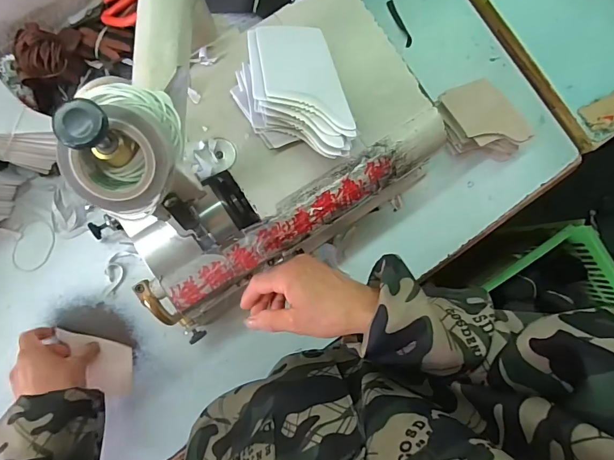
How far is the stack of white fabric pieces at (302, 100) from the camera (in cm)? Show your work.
Opposite edges: (280, 25), (280, 148)
Real span ≈ 12.0 cm
Span in pixels = 148 − 25 = 123 px
Focal length ≈ 400 px
Distance = focal length × real span ÷ span in pixels = 400 × 12.0 ÷ 123 = 39.0 cm
